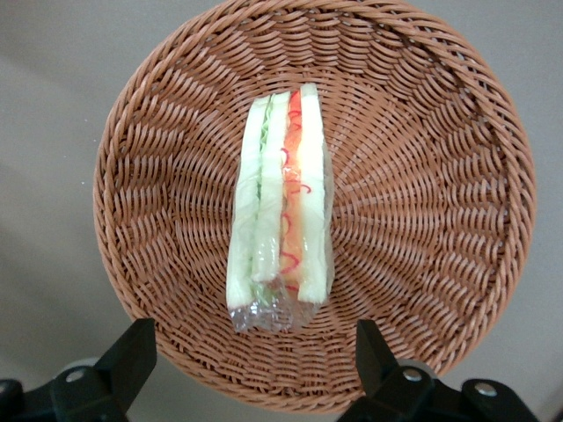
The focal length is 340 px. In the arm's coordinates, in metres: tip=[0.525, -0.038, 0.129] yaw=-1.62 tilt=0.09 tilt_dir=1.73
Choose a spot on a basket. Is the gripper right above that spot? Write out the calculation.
Basket: at (422, 176)
Going straight down, the gripper lands at: (258, 324)
Error right in the image: about 0.108 m
Error up in the image: about 0.061 m
Image right, in the arm's axes = (cos(yaw), sin(yaw)) = (cos(-1.62), sin(-1.62)) = (-0.049, -0.999)
Image up, in the arm's axes = (-sin(yaw), cos(yaw)) = (0.999, -0.049)
Move = error right * image right + error up * image up = 0.108 * (-0.049, -0.999) + 0.061 * (0.999, -0.049) = (0.056, -0.111) m
New position = tip + move = (0.525, -0.038) + (0.056, -0.111) = (0.581, -0.149) m
Length of the move = sqrt(0.056^2 + (-0.111)^2) = 0.124 m
Lined up (within 0.02 m)? 0.124 >= 0.02, so no
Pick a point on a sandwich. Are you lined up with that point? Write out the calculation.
Sandwich: at (281, 207)
Going straight down, the gripper lands at: (258, 324)
Error right in the image: about 0.009 m
Error up in the image: about 0.053 m
Image right, in the arm's axes = (cos(yaw), sin(yaw)) = (cos(-1.62), sin(-1.62)) = (-0.049, -0.999)
Image up, in the arm's axes = (-sin(yaw), cos(yaw)) = (0.999, -0.049)
Move = error right * image right + error up * image up = 0.009 * (-0.049, -0.999) + 0.053 * (0.999, -0.049) = (0.053, -0.012) m
New position = tip + move = (0.525, -0.038) + (0.053, -0.012) = (0.578, -0.050) m
Length of the move = sqrt(0.053^2 + (-0.012)^2) = 0.054 m
Lined up (within 0.02 m)? 0.054 >= 0.02, so no
